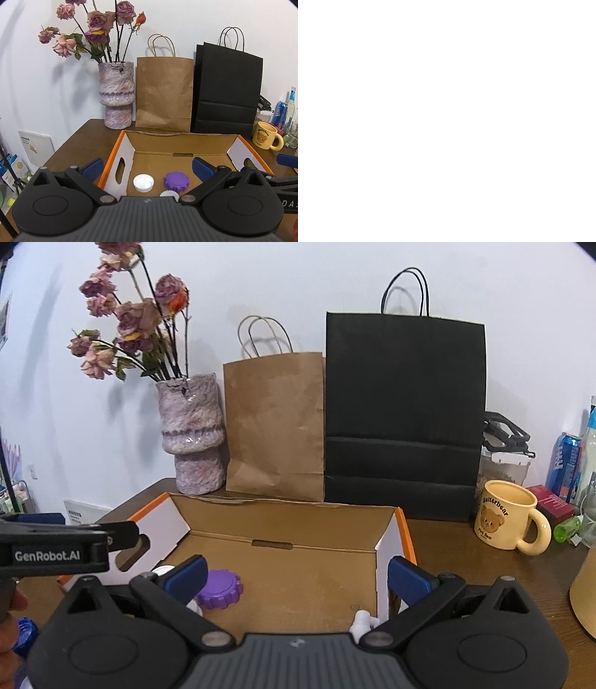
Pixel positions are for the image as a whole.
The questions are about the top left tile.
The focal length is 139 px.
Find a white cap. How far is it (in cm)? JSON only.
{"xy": [143, 183], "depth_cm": 25.9}
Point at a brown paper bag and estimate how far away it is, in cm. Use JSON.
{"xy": [164, 93], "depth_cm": 47.6}
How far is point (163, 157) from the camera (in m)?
0.361
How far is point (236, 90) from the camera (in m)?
0.398
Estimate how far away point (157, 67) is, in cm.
45.8
